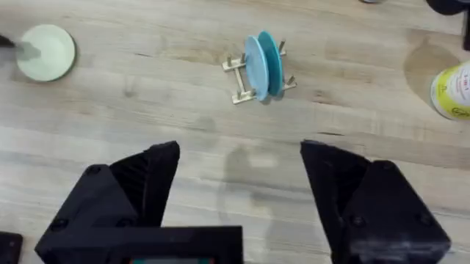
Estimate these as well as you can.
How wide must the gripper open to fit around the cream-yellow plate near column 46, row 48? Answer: 11.7 cm
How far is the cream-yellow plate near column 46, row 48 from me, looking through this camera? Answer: 53.6 cm
